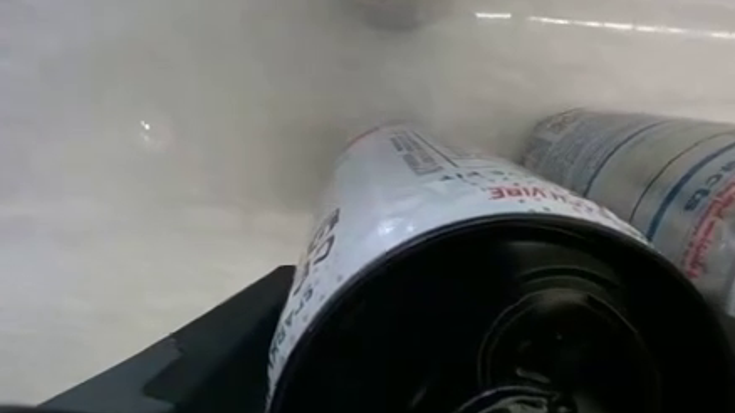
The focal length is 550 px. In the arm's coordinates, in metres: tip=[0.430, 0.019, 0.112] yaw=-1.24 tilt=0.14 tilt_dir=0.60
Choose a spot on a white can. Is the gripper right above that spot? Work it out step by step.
White can: at (497, 356)
Where the gripper would land: (466, 297)
Gap right in the image ≈ 0.002 m
Gap up in the image ≈ 0.009 m (measured in the arm's xy plane; from this camera angle, the point appears below the landing spot)
Image right, in the arm's axes = (cos(yaw), sin(yaw)) = (cos(-1.24), sin(-1.24)) = (0.325, -0.946)
Image up, in the arm's axes = (-sin(yaw), cos(yaw)) = (0.946, 0.325)
Move = gap right × image right + gap up × image up = 0.002 × (0.325, -0.946) + 0.009 × (0.946, 0.325) = (0.009, 0.001) m
Target = tip + move = (0.430, 0.019) + (0.009, 0.001) = (0.439, 0.020) m
Distance to move = √(0.009² + 0.001²) = 0.009 m
Lined up (within 0.02 m)? 0.009 < 0.02, so yes
